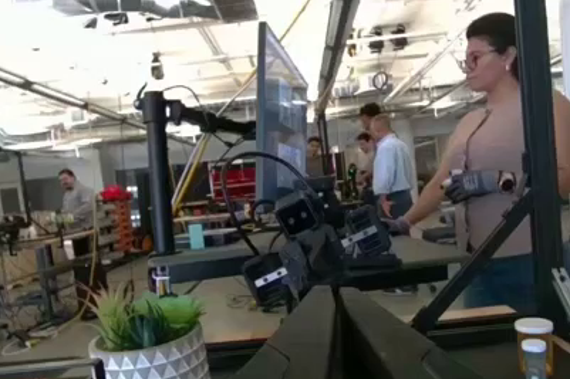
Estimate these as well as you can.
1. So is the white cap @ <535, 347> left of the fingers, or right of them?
From what I can see, right.
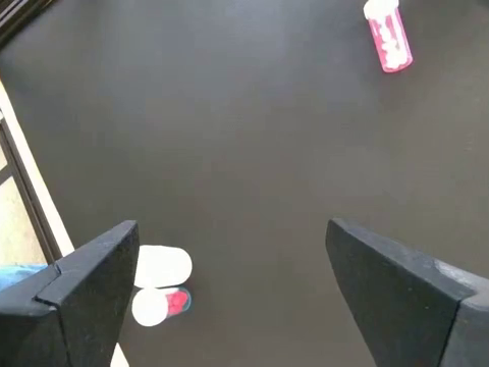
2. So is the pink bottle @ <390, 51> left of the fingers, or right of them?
From what I can see, right.
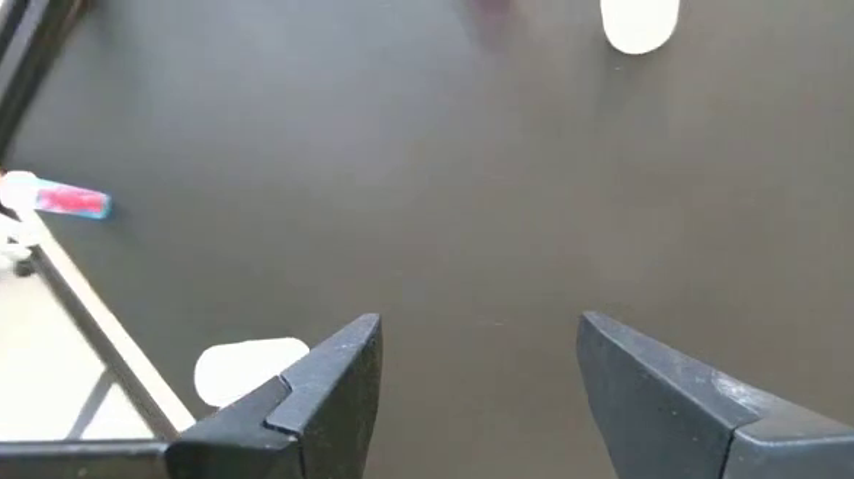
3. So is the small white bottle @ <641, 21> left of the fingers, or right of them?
From what I can see, right.
